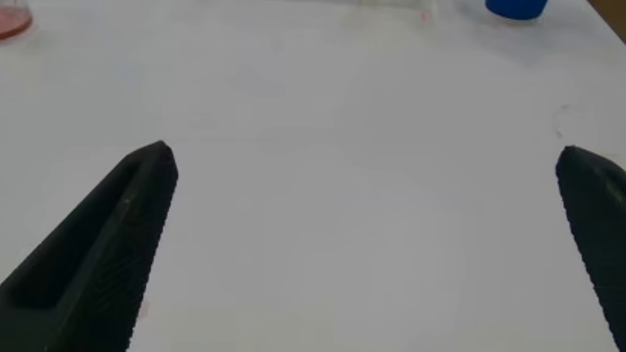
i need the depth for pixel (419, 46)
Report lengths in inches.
18.1 inches
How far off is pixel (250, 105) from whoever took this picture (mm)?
383 millimetres
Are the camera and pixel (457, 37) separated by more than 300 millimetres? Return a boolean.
true
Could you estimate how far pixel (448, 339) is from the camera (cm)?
24.1 centimetres
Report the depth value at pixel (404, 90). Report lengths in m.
0.404 metres
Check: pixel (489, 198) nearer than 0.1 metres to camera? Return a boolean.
false
